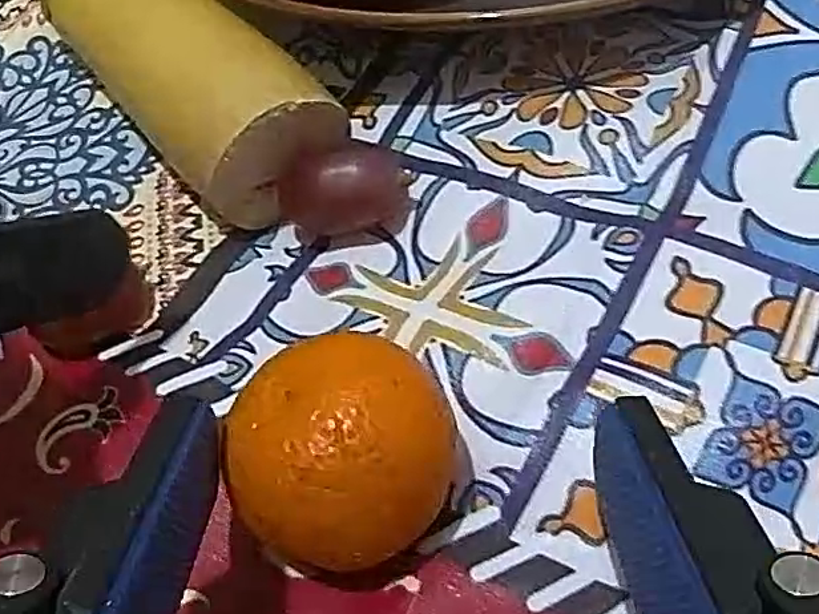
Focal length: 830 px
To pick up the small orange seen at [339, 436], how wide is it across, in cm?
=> 3.7 cm.
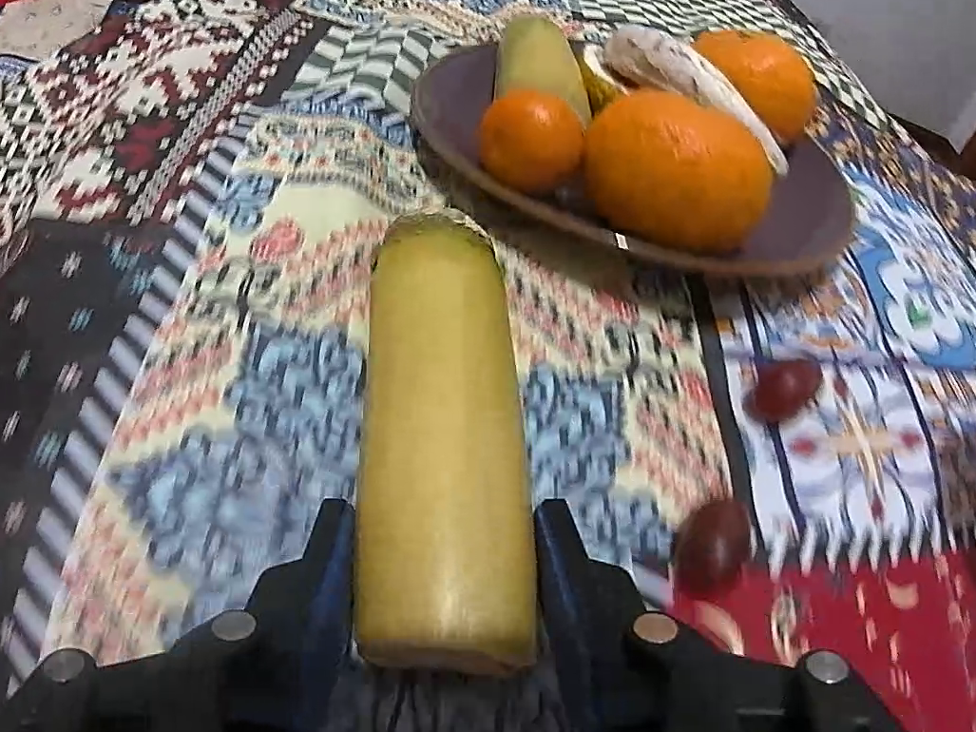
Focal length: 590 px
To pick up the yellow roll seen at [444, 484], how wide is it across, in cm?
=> 3.3 cm.
